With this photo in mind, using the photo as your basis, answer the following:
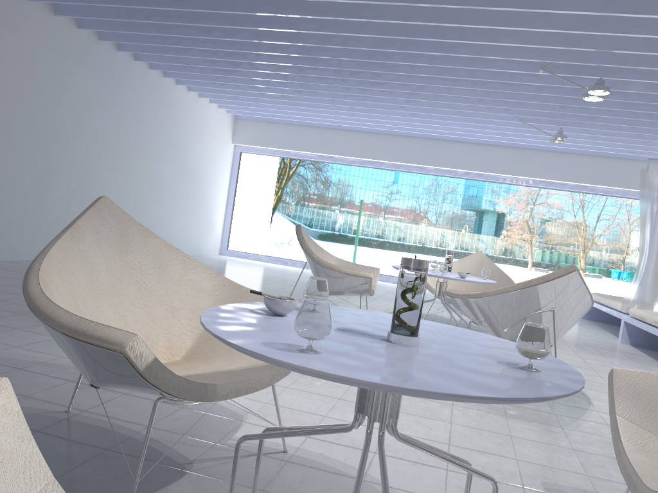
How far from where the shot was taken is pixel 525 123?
710 cm

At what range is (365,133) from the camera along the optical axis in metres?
9.55

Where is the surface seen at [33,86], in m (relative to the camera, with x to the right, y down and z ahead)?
(-2.87, -1.55, 5.52)

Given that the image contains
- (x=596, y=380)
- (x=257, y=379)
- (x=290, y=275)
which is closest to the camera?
(x=257, y=379)

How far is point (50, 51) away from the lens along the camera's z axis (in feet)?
18.6

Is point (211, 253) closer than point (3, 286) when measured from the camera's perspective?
No

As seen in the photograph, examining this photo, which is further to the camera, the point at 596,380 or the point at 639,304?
the point at 639,304

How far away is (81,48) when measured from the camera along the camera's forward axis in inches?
240

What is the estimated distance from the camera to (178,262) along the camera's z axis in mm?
2052

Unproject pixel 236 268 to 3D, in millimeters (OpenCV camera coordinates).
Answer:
(-1323, 316, 8121)

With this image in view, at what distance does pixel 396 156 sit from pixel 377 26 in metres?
4.61

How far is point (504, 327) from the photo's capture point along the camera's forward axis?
11.6 ft

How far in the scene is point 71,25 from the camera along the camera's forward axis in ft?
19.3

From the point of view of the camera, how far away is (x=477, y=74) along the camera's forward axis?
5708mm

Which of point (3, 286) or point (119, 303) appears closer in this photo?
point (119, 303)

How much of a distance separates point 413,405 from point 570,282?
1.34 m

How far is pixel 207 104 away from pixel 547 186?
18.1 feet

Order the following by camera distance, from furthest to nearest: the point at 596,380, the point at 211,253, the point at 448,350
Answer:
1. the point at 211,253
2. the point at 596,380
3. the point at 448,350

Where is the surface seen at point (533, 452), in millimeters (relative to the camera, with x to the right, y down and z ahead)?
(807, 812, 2248)

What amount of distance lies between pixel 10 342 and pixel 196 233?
667 cm

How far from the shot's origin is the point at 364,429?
222cm

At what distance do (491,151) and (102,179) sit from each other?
19.0 ft

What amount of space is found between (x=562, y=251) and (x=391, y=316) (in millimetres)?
9777
